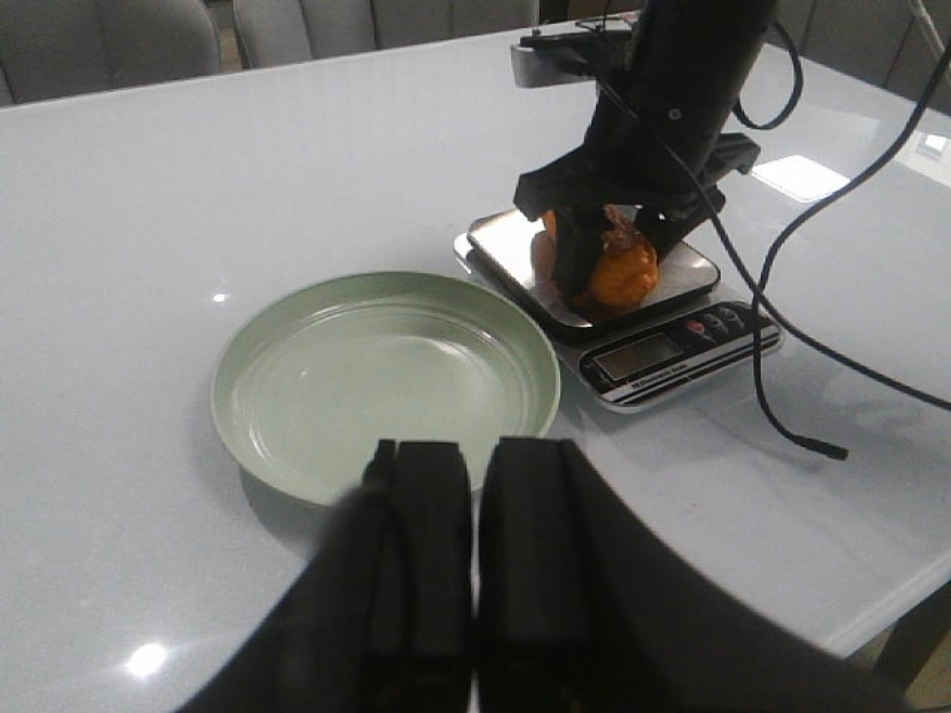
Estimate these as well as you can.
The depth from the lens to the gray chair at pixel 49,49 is 984 mm.
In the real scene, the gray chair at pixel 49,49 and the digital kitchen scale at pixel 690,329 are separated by 953 mm, point to point.
